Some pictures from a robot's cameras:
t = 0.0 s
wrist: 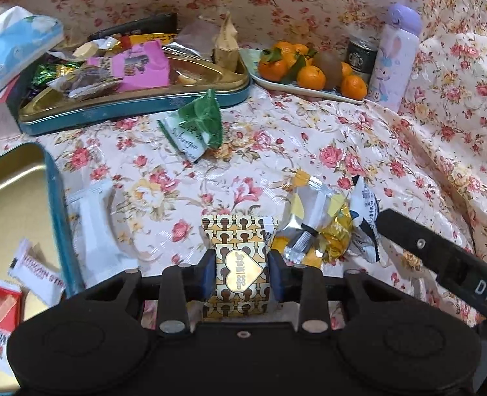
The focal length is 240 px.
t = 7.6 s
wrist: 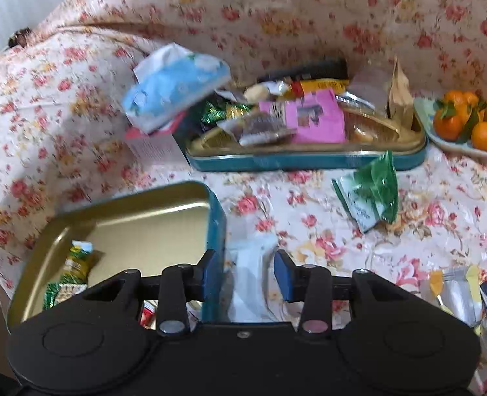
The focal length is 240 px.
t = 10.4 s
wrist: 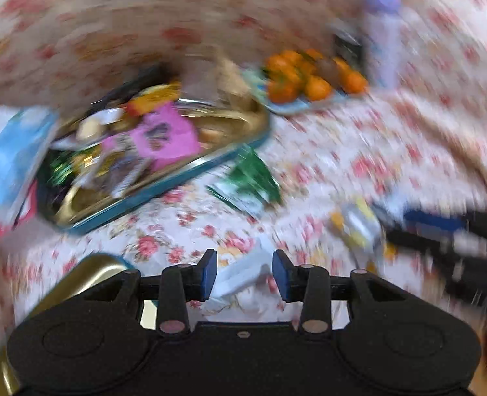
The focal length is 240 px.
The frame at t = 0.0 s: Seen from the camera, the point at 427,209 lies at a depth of 0.225 m.
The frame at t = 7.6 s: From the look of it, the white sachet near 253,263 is 0.176 m from the camera.
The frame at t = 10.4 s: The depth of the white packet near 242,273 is 0.216 m.
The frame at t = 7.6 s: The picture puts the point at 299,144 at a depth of 0.247 m.
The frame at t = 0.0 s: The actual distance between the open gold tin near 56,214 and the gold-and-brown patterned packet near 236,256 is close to 0.133 m.
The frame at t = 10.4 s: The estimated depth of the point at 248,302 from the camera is 0.204 m.
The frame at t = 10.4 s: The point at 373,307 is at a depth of 0.063 m.
